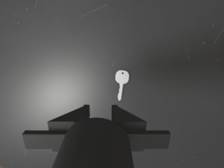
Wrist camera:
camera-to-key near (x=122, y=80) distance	272 millimeters
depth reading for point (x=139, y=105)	280 millimeters
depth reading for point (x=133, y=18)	250 millimeters
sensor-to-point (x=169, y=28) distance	245 millimeters
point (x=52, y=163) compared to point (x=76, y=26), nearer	point (x=76, y=26)
